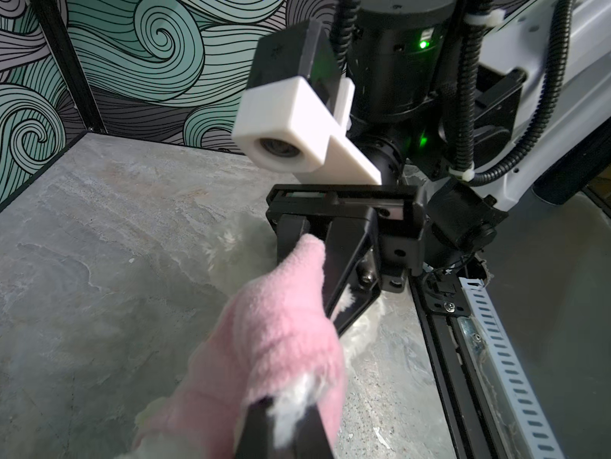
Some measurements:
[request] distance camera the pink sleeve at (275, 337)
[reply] roughly 83 millimeters
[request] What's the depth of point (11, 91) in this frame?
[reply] roughly 430 millimeters
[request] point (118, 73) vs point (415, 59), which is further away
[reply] point (118, 73)
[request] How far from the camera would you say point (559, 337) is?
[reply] roughly 436 millimeters
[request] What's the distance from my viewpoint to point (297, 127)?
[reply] roughly 93 millimeters
